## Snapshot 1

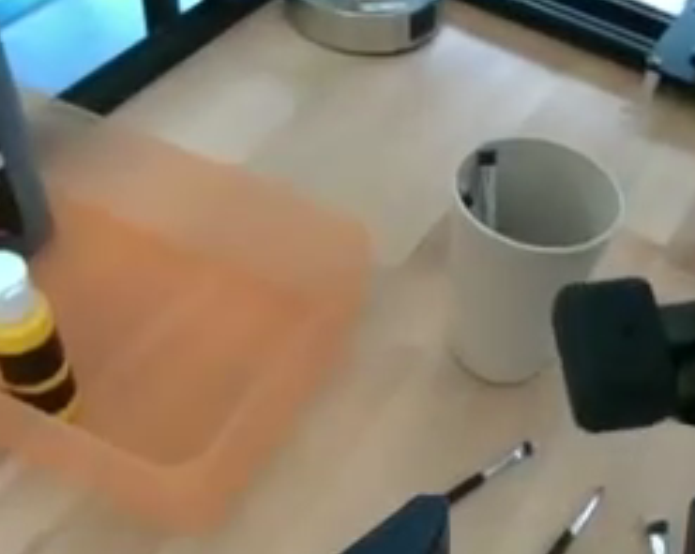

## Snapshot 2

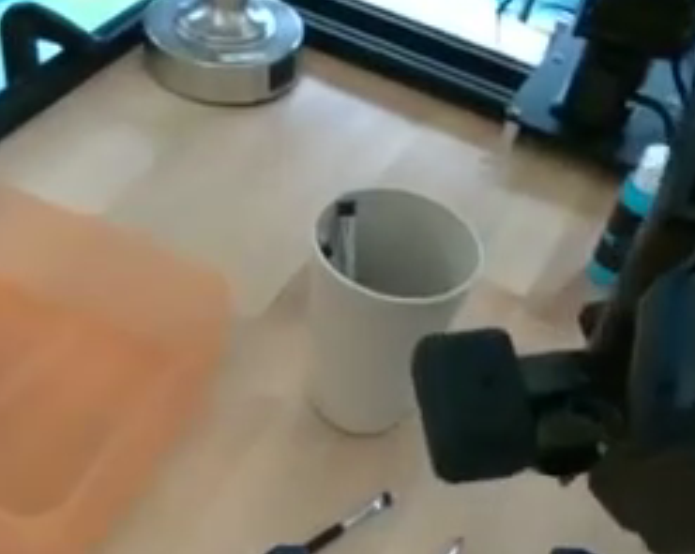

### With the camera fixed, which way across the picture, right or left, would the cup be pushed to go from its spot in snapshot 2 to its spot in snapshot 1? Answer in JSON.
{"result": "right"}

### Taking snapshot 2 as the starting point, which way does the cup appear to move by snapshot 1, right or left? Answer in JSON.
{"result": "right"}

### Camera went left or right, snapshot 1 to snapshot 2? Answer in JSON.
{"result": "right"}

